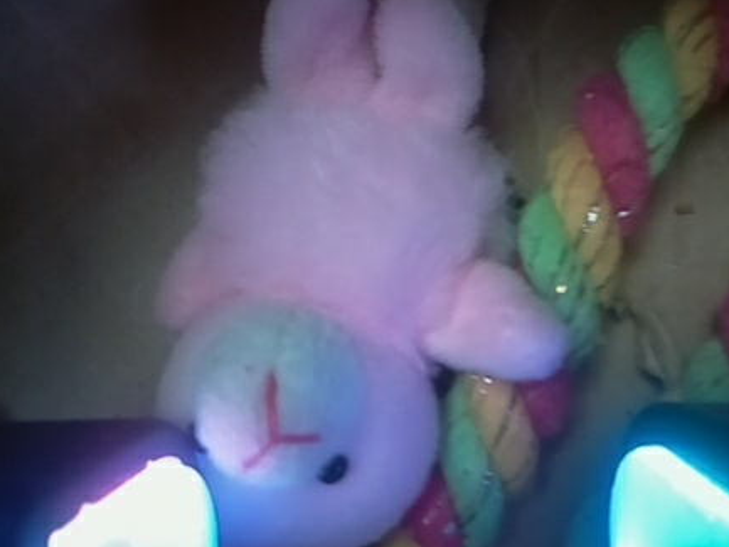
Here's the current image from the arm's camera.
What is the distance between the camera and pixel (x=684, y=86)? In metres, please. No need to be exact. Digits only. 0.08
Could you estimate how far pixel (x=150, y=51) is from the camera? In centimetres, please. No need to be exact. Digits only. 10
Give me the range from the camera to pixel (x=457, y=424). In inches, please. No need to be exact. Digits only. 3
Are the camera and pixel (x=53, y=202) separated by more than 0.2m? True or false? false
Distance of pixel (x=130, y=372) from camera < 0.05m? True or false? false
